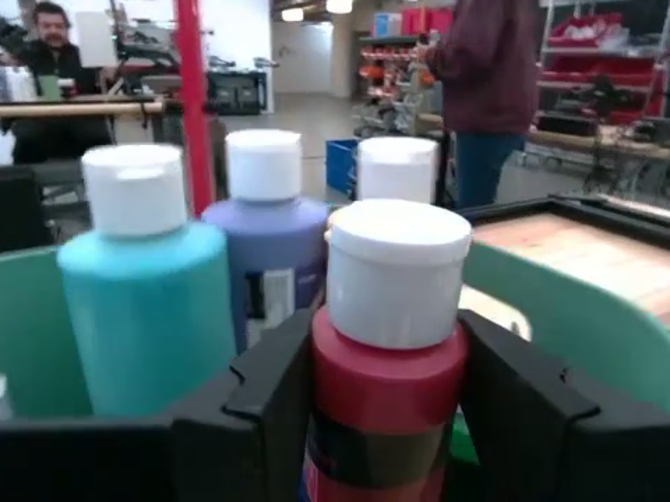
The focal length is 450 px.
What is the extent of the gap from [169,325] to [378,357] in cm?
7.4

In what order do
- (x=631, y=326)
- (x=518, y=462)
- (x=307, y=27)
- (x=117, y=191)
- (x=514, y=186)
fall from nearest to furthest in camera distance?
(x=518, y=462)
(x=117, y=191)
(x=631, y=326)
(x=514, y=186)
(x=307, y=27)

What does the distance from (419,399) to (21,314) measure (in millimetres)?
168

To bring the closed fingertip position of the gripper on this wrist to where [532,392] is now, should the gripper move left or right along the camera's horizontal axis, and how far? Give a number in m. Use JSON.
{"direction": "right", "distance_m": 0.017}

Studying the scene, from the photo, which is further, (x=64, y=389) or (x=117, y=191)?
(x=64, y=389)

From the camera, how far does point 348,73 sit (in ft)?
17.565

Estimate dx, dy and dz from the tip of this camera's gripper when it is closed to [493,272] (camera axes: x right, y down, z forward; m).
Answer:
(0.056, -0.011, 0.084)

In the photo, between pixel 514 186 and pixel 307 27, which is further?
pixel 307 27

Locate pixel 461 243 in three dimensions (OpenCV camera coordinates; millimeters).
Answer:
(22, -1, 78)

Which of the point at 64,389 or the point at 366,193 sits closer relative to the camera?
the point at 366,193

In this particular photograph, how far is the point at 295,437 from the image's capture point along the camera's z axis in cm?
8.1

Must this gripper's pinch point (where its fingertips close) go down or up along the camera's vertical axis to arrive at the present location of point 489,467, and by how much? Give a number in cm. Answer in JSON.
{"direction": "down", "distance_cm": 2.1}

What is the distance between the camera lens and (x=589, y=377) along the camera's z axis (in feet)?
0.225

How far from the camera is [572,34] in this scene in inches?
167.60

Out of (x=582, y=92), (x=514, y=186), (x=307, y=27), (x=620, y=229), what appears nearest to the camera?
(x=620, y=229)

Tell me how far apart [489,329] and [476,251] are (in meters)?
0.115

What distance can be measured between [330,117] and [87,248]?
5.377 m

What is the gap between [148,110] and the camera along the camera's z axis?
233.4 cm

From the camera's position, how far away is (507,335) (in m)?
0.087

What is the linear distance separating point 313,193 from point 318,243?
357.2 centimetres

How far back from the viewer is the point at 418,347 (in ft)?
0.266

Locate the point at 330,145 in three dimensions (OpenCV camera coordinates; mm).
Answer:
(-39, -897, 3865)

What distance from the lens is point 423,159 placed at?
15.2 cm

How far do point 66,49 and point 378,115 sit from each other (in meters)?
2.015

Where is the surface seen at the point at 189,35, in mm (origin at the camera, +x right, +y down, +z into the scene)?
(-74, -110, 231)

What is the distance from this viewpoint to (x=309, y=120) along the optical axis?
5206 millimetres

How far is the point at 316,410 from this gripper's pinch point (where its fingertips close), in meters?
0.029
